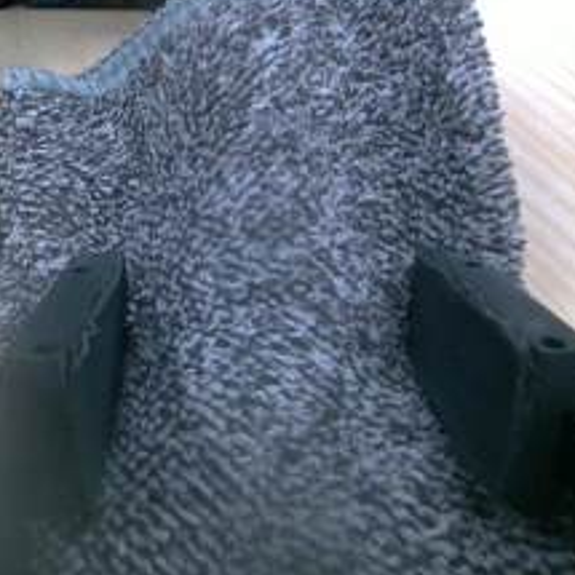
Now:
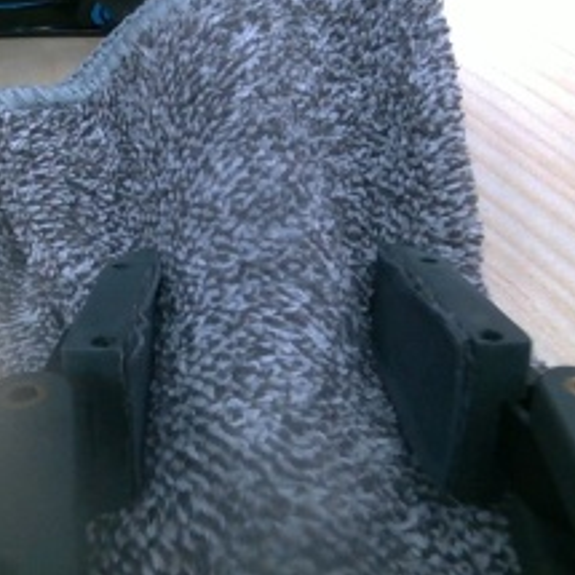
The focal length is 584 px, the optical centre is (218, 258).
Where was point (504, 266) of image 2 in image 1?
[539, 274]
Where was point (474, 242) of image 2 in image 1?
[517, 247]
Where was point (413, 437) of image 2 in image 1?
[456, 442]
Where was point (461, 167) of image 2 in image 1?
[504, 170]
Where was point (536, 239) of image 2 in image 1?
[572, 248]
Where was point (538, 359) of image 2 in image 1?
hidden
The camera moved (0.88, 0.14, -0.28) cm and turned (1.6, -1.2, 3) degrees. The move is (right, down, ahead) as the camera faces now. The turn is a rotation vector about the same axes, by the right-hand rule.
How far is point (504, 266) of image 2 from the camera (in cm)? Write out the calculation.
Match in image 1: (539, 274)
Lens distortion: small
Corrected for the turn = (539, 274) rotated by (-1.6, 1.2, -3) degrees = (556, 273)
Disparity in x = 556 - 504 = 52 px
Pixels from centre = 556 - 218 = 338 px
Depth = (focal length * move right - pixels from centre * move ahead) / disparity = (584 * 0.88 - 338 * (-0.28)) / 52 = (513.92 - (-94.64)) / 52 = 608.56 / 52 = 11.7 cm
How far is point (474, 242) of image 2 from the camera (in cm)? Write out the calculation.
Match in image 1: (517, 247)
Lens distortion: small
Corrected for the turn = (517, 247) rotated by (-1.6, 1.2, -3) degrees = (532, 247)
Disparity in x = 532 - 474 = 58 px
Pixels from centre = 532 - 218 = 314 px
Depth = (focal length * move right - pixels from centre * move ahead) / disparity = (584 * 0.88 - 314 * (-0.28)) / 58 = (513.92 - (-87.92)) / 58 = 601.84 / 58 = 10.4 cm
